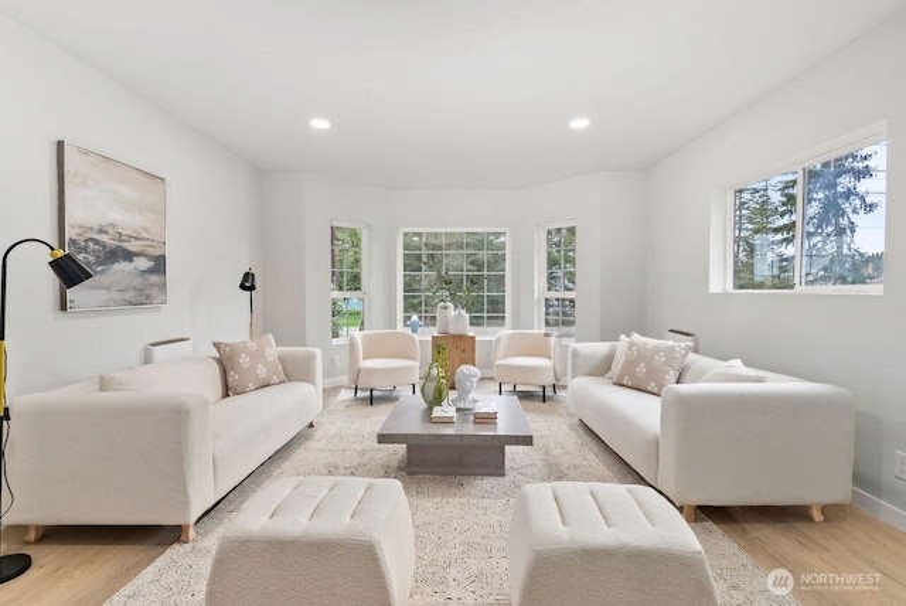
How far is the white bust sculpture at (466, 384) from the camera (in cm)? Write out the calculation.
Edge pixels: (468, 364), (464, 409)
Actual span ≈ 31.0 cm
Apparent span = √((468 - 464)² + (409 - 364)²) = 45 px
Focal length ≈ 480 px
Distance from the camera = focal length × actual span / apparent span = 480 × 31.0 / 45 = 330.7 cm
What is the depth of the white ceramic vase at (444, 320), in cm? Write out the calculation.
Edge pixels: (445, 302), (444, 334)
Actual span ≈ 38.8 cm
Apparent span = √((445 - 444)² + (334 - 302)²) = 32 px
Distance from the camera = focal length × actual span / apparent span = 480 × 38.8 / 32 = 582.0 cm
